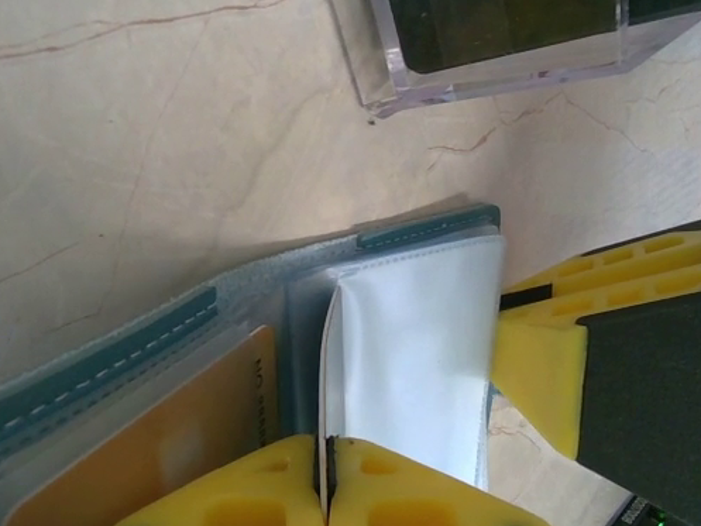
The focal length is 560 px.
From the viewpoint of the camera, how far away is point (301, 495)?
69 mm

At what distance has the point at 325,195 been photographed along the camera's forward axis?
0.115 metres

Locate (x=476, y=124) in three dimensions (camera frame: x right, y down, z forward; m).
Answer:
(0.033, -0.037, 0.148)

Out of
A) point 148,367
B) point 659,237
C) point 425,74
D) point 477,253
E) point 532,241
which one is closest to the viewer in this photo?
point 148,367

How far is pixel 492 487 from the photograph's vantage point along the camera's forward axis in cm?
20.7

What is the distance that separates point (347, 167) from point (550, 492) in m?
0.206

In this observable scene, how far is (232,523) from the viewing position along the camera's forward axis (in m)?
0.069

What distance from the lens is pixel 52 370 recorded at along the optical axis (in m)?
0.081

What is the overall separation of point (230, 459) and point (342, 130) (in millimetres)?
68

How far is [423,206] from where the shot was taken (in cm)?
13.9

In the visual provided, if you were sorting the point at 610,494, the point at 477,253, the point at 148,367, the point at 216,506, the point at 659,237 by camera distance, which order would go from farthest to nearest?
the point at 610,494, the point at 659,237, the point at 477,253, the point at 148,367, the point at 216,506

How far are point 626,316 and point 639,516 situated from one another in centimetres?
30.2

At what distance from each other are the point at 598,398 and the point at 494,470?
88mm

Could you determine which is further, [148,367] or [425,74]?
[425,74]

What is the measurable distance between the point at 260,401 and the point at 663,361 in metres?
0.086

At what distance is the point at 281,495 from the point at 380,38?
9.1 centimetres

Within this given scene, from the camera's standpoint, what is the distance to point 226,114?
0.308 feet

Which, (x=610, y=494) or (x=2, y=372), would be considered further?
(x=610, y=494)

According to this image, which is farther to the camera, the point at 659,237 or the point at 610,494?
the point at 610,494

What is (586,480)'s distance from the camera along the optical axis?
0.943 ft

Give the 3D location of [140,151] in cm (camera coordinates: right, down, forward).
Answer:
(-3.3, -1.7, 8.4)

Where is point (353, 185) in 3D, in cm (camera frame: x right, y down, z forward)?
(0.0, -1.7, 12.0)

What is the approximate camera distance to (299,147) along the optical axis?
0.351ft
